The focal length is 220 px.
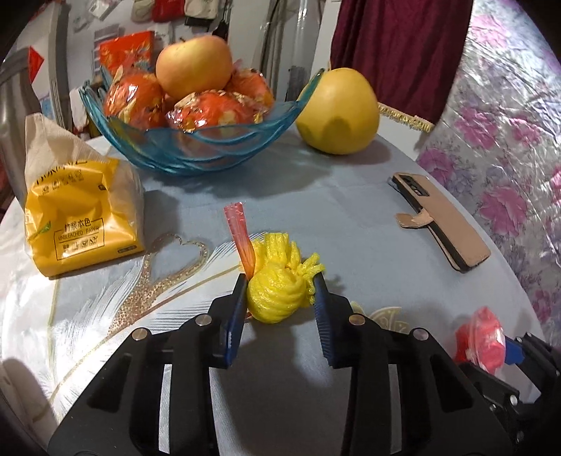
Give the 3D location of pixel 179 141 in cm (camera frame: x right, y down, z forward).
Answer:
(-8.2, -6.6, 15.1)

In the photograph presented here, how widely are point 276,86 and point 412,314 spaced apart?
217.9 centimetres

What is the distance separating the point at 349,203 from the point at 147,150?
0.209 m

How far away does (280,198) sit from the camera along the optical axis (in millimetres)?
217

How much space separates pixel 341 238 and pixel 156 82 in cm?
23.5

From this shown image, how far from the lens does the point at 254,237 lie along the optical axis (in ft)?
0.579

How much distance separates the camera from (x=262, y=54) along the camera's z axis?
1.508 metres

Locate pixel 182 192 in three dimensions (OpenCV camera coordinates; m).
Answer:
(-0.101, -0.032, 0.204)

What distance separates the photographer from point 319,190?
9.32 inches

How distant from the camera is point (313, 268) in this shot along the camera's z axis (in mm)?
120

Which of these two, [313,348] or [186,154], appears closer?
[313,348]

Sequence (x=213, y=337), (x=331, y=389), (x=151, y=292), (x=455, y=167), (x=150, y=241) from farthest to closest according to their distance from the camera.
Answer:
(x=455, y=167), (x=150, y=241), (x=151, y=292), (x=331, y=389), (x=213, y=337)

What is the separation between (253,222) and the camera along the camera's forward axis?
18.9cm

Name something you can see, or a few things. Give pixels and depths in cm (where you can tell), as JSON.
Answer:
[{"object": "yellow tissue pack", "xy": [82, 218]}, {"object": "blue glass fruit bowl", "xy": [196, 154]}, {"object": "yellow foam net", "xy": [275, 295]}, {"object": "red plastic strip", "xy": [240, 239], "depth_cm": 11.2}, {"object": "tablecloth", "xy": [351, 218], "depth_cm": 21.2}]

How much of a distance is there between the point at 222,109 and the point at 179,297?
0.154 metres

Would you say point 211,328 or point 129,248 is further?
point 129,248

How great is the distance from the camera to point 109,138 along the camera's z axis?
0.470 ft

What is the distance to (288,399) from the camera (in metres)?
0.095
